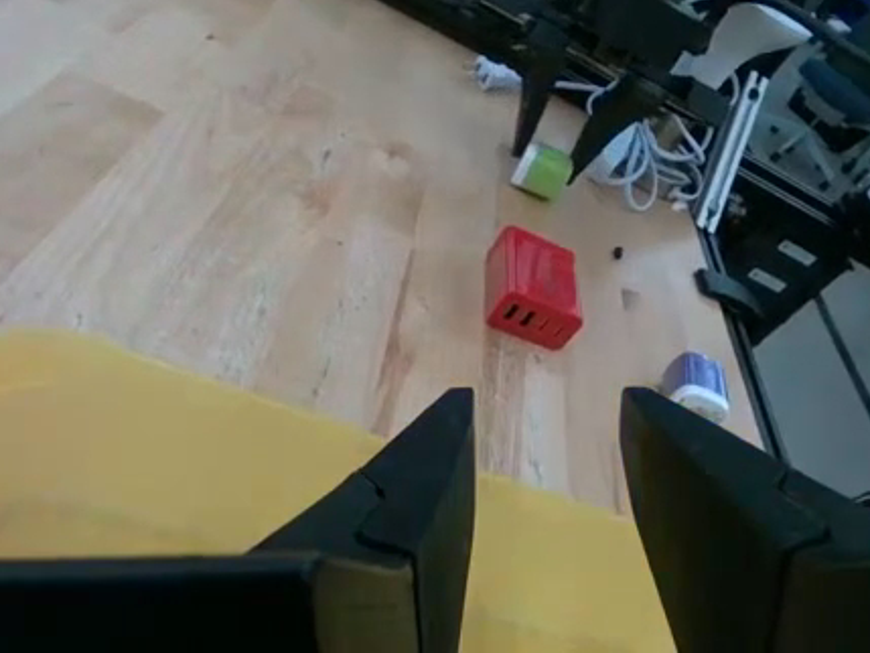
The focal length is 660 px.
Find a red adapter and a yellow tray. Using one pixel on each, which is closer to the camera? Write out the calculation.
Red adapter: at (534, 309), depth ≈ 33.1 cm
Yellow tray: at (57, 451), depth ≈ 17.3 cm
Comparison: 17.3 < 33.1
Closer to the camera: yellow tray
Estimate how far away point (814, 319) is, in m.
2.631
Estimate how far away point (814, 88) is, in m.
3.603
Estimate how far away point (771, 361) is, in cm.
223.9
